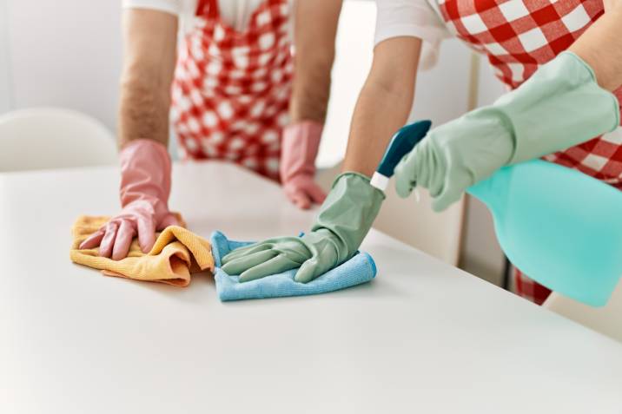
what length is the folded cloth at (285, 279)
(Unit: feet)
0.8
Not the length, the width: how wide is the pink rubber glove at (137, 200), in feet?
0.4
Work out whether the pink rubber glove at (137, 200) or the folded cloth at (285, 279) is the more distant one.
pink rubber glove
